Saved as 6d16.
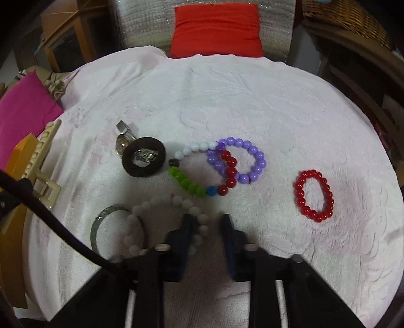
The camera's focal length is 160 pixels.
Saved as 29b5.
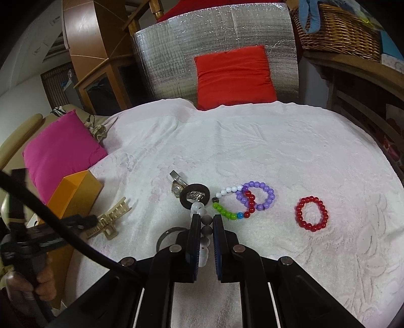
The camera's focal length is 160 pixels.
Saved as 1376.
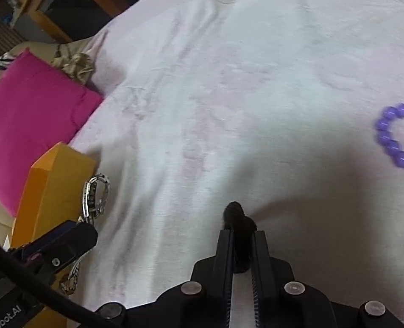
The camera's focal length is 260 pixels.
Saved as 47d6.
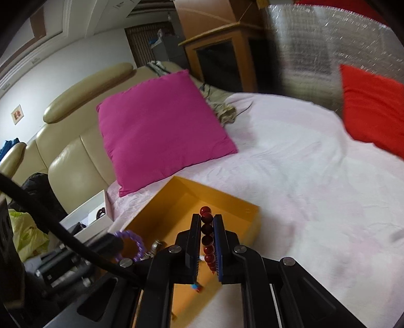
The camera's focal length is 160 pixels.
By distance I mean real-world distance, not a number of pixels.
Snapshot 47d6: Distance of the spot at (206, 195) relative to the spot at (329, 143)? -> About 379 mm
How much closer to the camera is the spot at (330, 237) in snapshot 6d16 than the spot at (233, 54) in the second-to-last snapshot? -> 179 mm
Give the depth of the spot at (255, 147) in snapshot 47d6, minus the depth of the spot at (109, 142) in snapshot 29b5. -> -136 mm
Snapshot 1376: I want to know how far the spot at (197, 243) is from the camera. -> About 186 mm
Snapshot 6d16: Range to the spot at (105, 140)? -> About 188 mm
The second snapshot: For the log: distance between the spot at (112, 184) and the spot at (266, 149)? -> About 385 mm
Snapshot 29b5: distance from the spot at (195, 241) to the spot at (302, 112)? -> About 554 mm
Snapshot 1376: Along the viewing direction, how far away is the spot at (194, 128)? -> About 253 mm
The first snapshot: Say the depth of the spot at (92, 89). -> About 364 mm
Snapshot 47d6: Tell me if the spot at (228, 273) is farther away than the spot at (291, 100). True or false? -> False
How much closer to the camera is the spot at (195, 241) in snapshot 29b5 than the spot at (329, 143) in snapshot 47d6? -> 255 mm
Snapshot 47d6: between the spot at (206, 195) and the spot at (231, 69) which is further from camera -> The spot at (231, 69)
